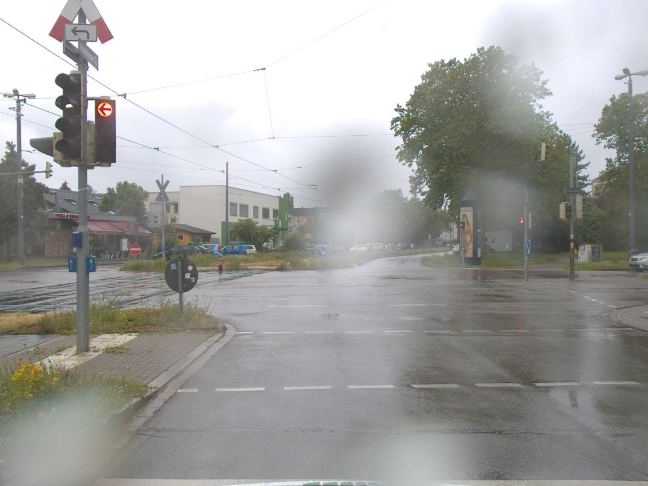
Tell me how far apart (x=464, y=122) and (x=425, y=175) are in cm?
709

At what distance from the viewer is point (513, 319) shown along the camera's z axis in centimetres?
1311

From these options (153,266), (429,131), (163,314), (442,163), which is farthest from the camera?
(429,131)

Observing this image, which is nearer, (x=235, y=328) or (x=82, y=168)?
(x=82, y=168)

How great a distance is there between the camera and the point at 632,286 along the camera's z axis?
2105 cm

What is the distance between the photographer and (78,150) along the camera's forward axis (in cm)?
850

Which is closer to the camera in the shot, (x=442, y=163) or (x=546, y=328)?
(x=546, y=328)

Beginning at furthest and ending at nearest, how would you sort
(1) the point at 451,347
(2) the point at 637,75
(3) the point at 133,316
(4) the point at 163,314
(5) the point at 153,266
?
1. (5) the point at 153,266
2. (4) the point at 163,314
3. (3) the point at 133,316
4. (2) the point at 637,75
5. (1) the point at 451,347

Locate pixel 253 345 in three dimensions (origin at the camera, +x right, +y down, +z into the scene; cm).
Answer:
(-104, 144, 964)

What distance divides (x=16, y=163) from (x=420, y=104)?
1280 inches

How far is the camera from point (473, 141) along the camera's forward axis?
163 feet

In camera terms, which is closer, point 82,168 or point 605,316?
point 82,168

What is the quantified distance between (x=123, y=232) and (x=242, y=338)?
5533 cm

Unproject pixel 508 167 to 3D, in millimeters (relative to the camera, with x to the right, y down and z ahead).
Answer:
(13988, -5517, 49748)

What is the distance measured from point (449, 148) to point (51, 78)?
42996 millimetres

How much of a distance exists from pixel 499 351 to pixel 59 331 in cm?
691

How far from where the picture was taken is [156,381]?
23.1 feet

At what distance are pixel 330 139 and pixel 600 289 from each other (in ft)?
62.4

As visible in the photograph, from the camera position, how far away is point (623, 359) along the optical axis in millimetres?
8673

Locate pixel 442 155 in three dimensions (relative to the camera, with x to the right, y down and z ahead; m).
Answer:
(8.98, -6.35, 49.64)

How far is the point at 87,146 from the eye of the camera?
8787mm

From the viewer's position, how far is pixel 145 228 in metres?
68.1

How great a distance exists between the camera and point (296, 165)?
35921mm
